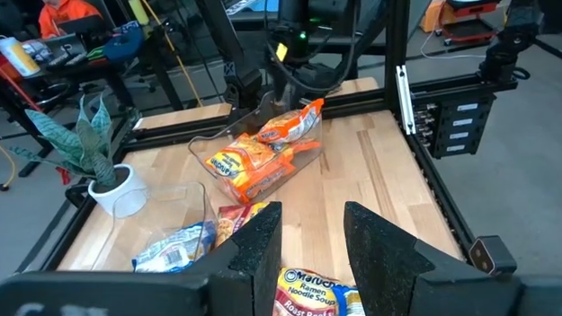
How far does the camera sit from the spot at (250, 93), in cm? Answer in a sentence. The range from the camera to the spot at (250, 93) is 70.3 cm.
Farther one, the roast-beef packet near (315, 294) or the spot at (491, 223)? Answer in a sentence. Comparing how far the roast-beef packet near (315, 294) and the spot at (491, 223) are from the camera, the farther is the spot at (491, 223).
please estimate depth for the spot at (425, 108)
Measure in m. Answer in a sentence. The distance between the lens and the spot at (425, 108) is 0.728 m.
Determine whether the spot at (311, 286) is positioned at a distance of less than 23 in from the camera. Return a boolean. true
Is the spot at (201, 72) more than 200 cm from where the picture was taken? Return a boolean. true
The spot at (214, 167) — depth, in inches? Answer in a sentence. The spot at (214, 167) lies at roughly 22.8 in from the camera.
